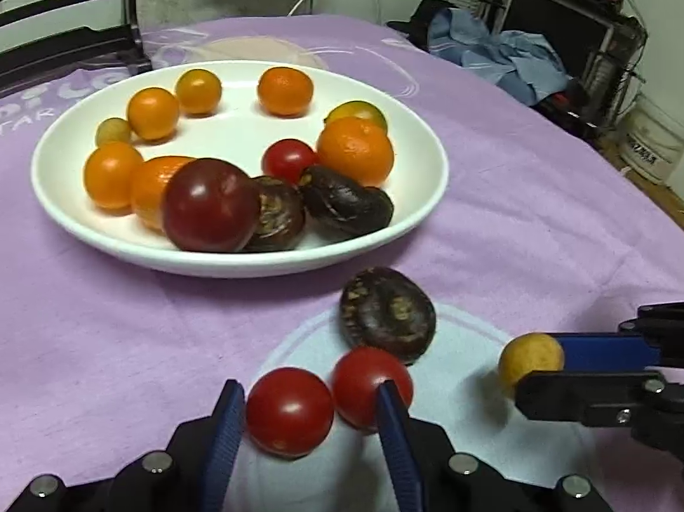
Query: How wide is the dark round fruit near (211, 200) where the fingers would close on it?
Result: 3.6 cm.
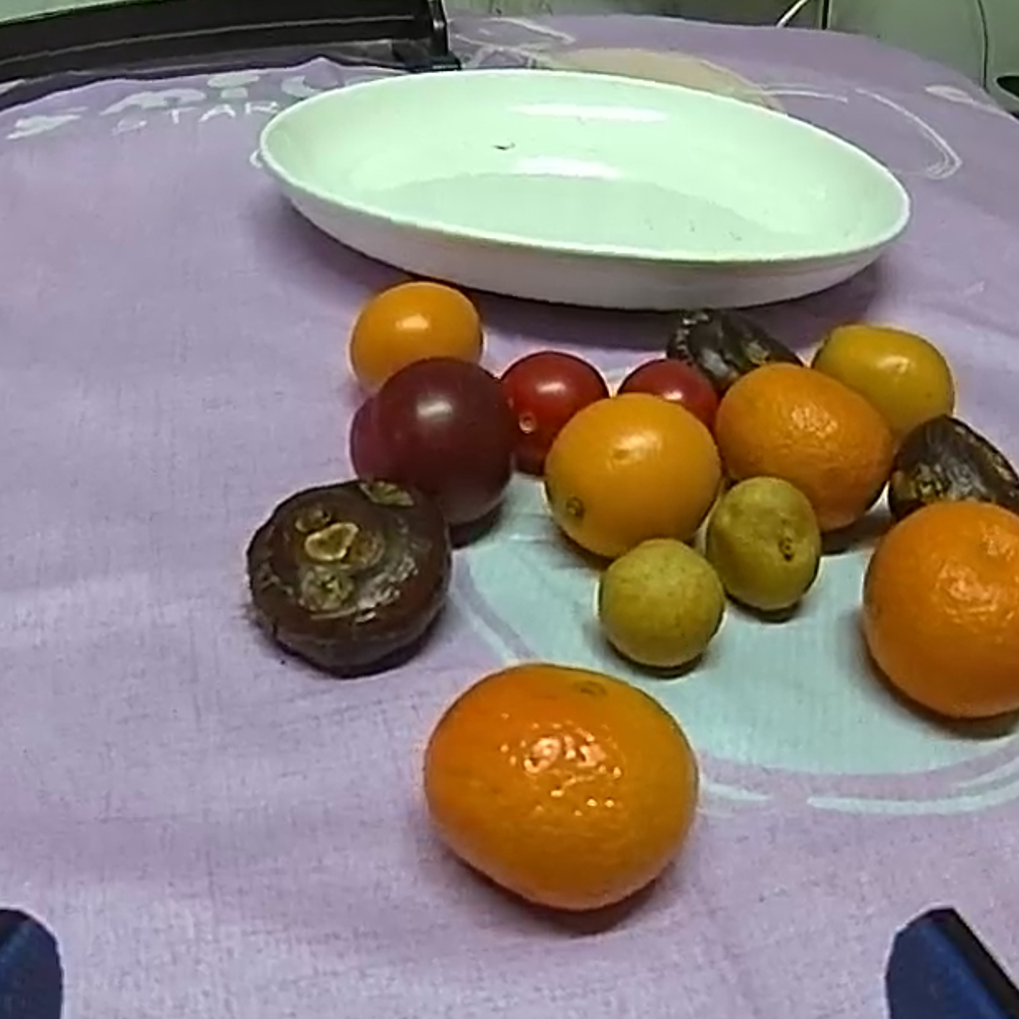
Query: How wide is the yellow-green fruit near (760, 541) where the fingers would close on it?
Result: 2.5 cm.
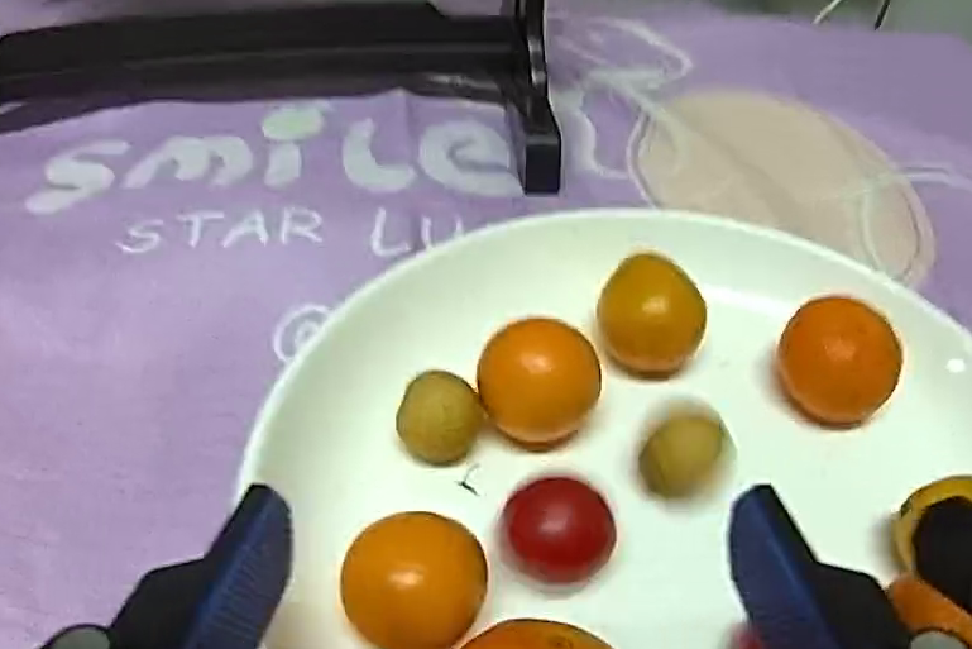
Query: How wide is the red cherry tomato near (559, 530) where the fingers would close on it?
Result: 2.8 cm.
